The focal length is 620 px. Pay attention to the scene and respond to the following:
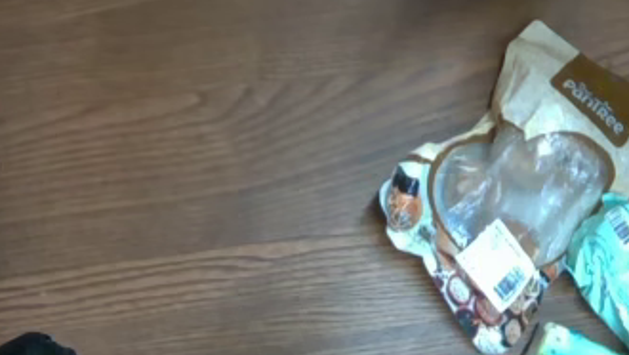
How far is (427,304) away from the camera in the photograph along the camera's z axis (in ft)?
1.405

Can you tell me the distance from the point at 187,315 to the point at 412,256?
160mm

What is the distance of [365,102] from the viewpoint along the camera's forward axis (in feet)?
1.551

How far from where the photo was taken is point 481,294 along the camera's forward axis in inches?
15.90

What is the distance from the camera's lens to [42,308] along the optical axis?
0.439 meters

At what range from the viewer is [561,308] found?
1.389 feet

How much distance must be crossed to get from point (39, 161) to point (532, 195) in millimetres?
356

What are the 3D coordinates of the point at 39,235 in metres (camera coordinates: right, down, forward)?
(-0.193, 0.041, 0.454)

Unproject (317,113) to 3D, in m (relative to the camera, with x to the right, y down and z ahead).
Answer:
(0.003, -0.049, 0.472)

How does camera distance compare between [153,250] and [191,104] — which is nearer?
[153,250]

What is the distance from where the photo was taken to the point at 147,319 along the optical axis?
43.4 centimetres

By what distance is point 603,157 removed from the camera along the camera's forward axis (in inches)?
16.56

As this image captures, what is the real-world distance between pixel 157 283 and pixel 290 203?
0.107m

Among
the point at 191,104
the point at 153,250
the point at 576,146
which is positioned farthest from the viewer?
the point at 191,104

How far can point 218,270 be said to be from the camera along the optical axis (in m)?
0.441

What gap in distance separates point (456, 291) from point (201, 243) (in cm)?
18.0

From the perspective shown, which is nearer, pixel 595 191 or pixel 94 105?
pixel 595 191

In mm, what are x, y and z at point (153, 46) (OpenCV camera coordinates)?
(-125, -103, 493)

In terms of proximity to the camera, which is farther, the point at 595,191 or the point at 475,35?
the point at 475,35

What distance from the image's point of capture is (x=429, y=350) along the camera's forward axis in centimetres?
42.0

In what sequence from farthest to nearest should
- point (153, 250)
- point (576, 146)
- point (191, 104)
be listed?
point (191, 104) > point (153, 250) > point (576, 146)

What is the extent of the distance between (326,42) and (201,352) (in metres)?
0.247

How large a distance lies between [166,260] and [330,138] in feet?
0.479
